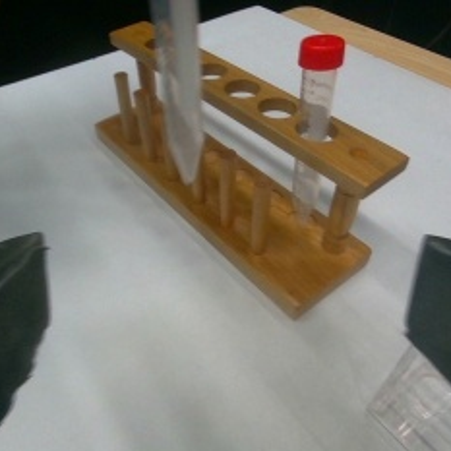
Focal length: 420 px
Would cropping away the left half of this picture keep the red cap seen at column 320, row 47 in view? Yes
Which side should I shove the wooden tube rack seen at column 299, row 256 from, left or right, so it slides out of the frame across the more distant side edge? Right
